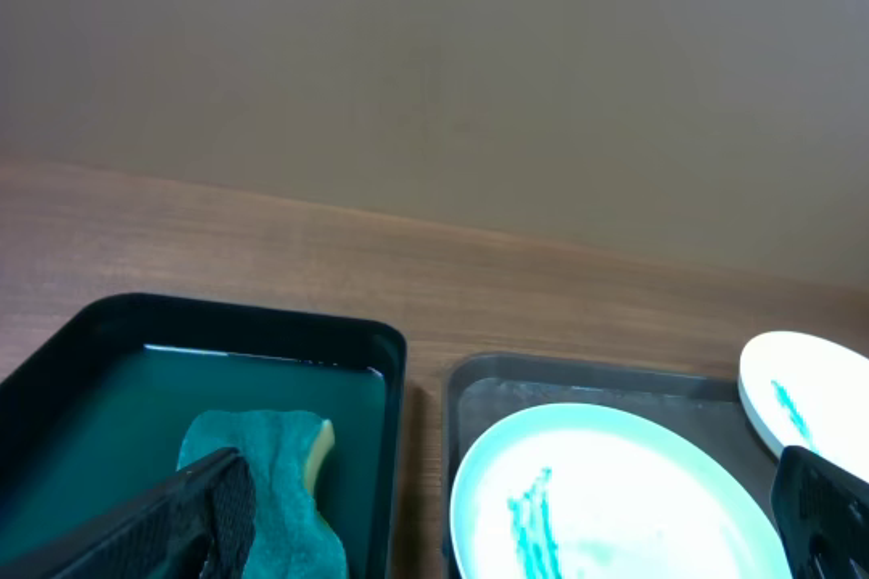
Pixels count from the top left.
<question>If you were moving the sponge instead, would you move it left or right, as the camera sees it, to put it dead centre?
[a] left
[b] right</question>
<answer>b</answer>
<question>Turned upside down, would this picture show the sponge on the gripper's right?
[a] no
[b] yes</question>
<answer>b</answer>
